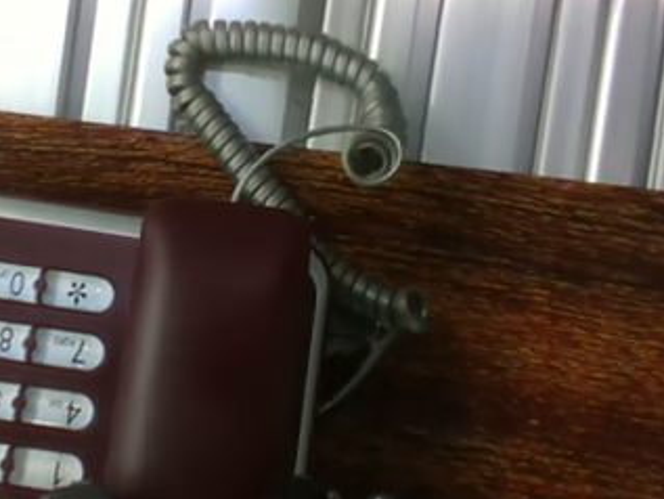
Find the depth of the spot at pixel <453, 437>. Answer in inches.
13.1 in

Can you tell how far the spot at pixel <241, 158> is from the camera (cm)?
31.6 cm

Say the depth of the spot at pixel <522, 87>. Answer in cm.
33.6 cm

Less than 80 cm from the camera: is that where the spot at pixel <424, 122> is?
Yes

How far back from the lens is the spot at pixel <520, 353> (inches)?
13.2 in

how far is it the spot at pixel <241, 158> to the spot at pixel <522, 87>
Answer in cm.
10.0 cm

